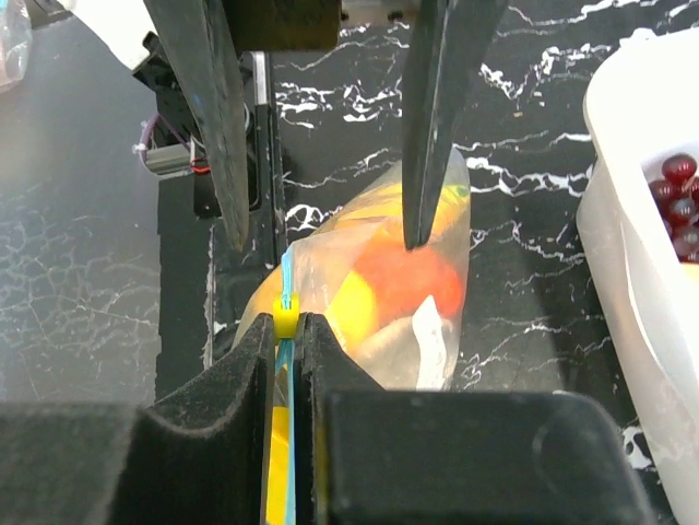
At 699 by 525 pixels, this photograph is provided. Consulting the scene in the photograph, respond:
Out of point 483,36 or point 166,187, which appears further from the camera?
point 166,187

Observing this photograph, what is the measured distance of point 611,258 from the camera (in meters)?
0.327

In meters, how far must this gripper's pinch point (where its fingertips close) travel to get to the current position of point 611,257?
0.264

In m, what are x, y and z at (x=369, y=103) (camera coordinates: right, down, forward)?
(0.020, -0.162, 0.488)

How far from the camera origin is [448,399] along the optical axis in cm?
3.5

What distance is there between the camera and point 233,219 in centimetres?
15.0

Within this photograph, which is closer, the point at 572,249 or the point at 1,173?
the point at 572,249

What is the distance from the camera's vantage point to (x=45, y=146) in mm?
549

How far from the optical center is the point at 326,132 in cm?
48.4

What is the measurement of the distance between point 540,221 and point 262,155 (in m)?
0.272

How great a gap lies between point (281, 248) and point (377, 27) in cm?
27.0

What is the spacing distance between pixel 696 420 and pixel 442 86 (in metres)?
0.209

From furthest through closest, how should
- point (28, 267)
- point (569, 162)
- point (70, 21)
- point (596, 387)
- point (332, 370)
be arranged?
point (70, 21)
point (28, 267)
point (569, 162)
point (596, 387)
point (332, 370)

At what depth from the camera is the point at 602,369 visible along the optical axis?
1.212ft

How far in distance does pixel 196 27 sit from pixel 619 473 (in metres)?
0.130

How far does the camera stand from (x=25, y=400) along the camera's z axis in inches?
17.24

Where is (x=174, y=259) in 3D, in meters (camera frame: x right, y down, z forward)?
(-0.175, -0.003, 0.461)

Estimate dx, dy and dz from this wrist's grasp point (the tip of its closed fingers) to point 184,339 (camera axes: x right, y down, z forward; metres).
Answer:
(-0.135, 0.053, 0.281)

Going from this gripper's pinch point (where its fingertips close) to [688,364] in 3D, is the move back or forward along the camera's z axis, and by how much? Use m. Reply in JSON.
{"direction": "forward", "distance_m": 0.088}

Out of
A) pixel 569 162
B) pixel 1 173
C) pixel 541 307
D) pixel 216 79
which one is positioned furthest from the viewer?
pixel 1 173

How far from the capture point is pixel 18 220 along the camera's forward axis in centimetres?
51.7

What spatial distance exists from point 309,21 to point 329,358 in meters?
0.124

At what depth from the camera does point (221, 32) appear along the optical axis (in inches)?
5.09

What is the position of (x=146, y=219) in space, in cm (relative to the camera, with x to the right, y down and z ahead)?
(-21.3, -4.5, 48.4)

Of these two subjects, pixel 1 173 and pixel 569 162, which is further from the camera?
pixel 1 173

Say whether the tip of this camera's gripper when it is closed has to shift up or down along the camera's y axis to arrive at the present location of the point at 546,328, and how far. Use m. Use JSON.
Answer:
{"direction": "down", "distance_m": 0.034}

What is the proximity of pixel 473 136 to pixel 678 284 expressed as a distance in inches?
9.87
